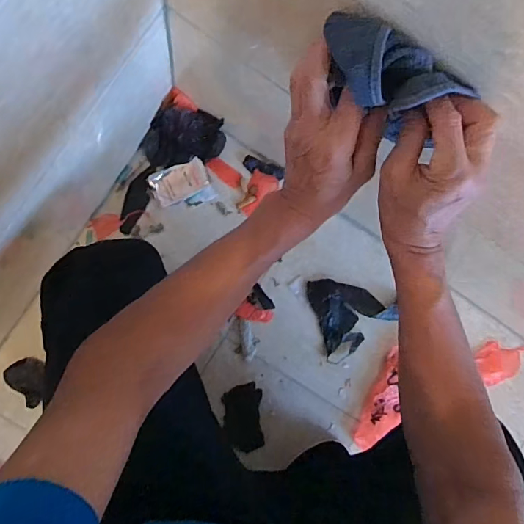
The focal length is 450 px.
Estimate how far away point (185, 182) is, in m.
0.771
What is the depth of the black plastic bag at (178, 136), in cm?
76.4
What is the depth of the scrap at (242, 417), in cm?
76.6
